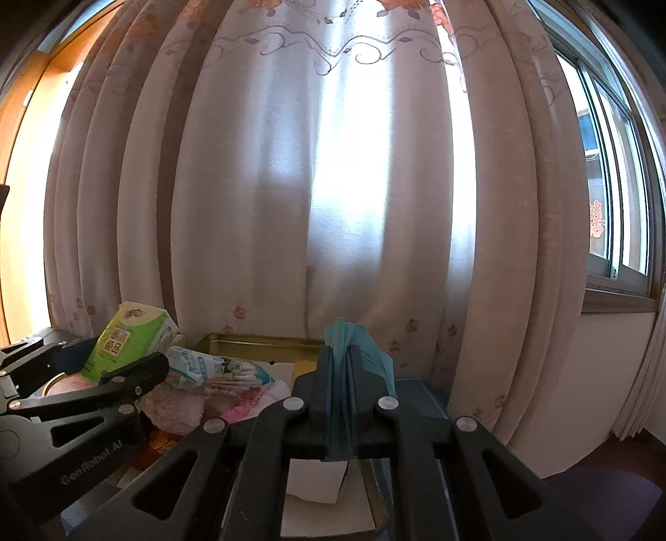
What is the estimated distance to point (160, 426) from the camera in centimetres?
13.9

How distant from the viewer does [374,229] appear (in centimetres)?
30.8

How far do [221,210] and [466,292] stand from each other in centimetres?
35.0

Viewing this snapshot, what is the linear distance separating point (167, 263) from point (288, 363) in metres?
0.228

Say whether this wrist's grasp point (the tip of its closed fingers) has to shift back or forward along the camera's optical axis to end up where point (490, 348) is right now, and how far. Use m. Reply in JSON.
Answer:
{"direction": "forward", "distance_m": 0.102}

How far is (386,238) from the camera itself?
309mm

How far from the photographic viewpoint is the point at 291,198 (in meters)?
0.292

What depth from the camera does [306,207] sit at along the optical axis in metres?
0.297

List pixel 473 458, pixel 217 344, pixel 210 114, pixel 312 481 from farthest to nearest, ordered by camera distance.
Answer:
pixel 217 344, pixel 210 114, pixel 312 481, pixel 473 458

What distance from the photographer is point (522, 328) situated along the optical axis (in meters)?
0.204

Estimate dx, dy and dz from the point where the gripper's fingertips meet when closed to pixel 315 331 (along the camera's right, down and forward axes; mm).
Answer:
(-30, 26, 224)

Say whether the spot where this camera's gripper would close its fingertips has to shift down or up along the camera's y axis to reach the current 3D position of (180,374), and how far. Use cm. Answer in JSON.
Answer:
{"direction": "down", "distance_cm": 2.7}

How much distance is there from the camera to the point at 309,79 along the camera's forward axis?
0.862 feet

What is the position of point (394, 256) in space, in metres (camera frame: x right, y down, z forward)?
(0.073, -0.038, 0.311)

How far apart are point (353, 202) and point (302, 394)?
0.859ft

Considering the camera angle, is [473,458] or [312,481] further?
[312,481]

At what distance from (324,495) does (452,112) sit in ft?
1.391

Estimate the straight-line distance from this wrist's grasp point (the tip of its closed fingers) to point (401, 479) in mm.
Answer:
86

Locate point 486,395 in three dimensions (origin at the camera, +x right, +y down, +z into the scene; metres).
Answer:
(0.168, 0.120, 0.231)

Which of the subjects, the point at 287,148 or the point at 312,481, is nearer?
the point at 312,481

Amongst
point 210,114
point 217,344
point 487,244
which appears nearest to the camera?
point 487,244

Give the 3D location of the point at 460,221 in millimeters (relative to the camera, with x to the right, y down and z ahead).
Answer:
(164, -87, 301)

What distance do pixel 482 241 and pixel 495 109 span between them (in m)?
0.151

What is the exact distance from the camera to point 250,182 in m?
0.281

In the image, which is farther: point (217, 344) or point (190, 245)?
point (217, 344)

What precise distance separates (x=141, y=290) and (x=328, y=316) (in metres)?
0.282

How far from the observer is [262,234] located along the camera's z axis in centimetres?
30.1
